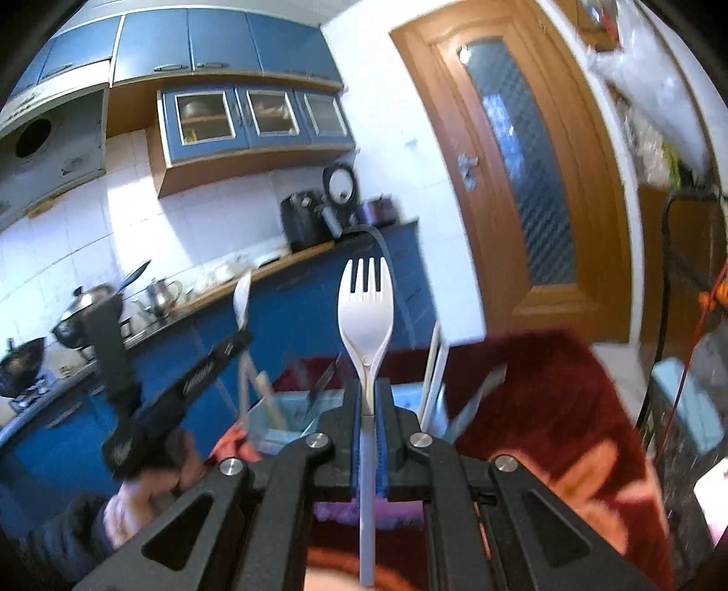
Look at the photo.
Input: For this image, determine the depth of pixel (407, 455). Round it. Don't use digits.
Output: eight centimetres
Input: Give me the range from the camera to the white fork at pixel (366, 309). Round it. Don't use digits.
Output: thirteen centimetres
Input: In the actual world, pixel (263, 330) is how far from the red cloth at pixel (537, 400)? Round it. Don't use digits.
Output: seventy-six centimetres
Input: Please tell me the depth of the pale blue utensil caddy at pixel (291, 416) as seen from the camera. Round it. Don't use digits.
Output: twenty-eight centimetres
